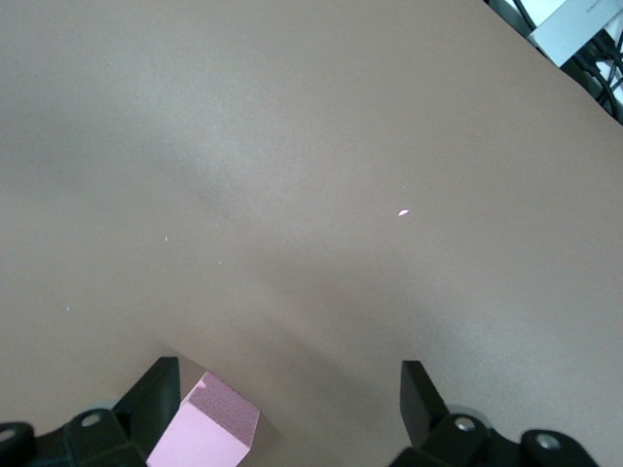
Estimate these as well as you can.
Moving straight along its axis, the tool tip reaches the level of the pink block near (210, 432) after 106 mm.
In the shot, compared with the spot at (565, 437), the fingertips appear higher.
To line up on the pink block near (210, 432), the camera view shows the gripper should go down.
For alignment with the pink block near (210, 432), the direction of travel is left.
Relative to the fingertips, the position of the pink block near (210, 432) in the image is lower.
